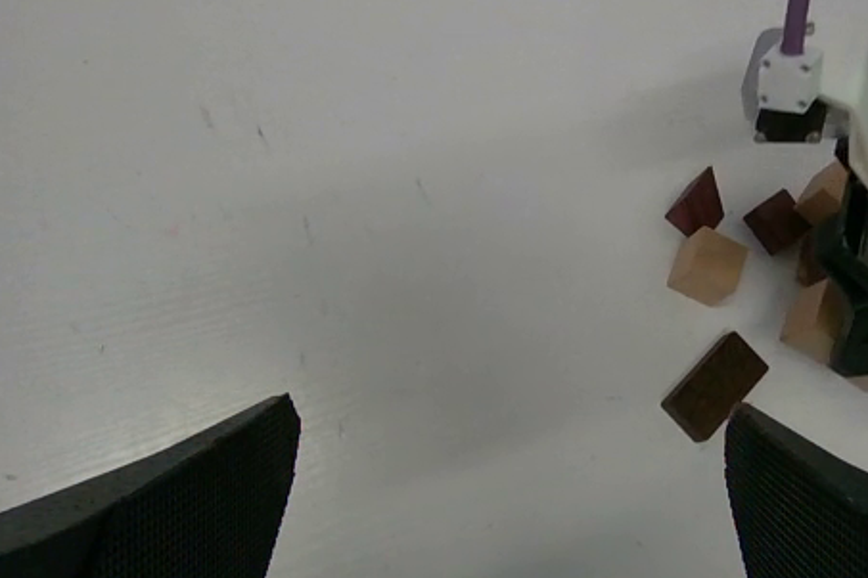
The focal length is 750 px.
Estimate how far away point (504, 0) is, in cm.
45.1
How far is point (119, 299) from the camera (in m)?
0.352
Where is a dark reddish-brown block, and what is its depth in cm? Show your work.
Location: (698, 205)
Opposite edges: (680, 228), (718, 190)
Size in the image = sqrt((718 - 680)^2 + (228 - 190)^2) = 54 px
Actual size: about 3.2 cm
Depth = focal length * actual size / size in the image = 750 * 3.2 / 54 = 44.4 cm
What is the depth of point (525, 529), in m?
0.375
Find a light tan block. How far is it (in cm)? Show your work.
Location: (706, 270)
Opposite edges: (693, 299), (723, 237)
Size in the image = sqrt((723 - 693)^2 + (299 - 237)^2) = 69 px
Actual size: about 3.8 cm
Depth = focal length * actual size / size in the image = 750 * 3.8 / 69 = 41.3 cm
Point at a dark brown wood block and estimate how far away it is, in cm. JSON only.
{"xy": [702, 400], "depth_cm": 40.6}
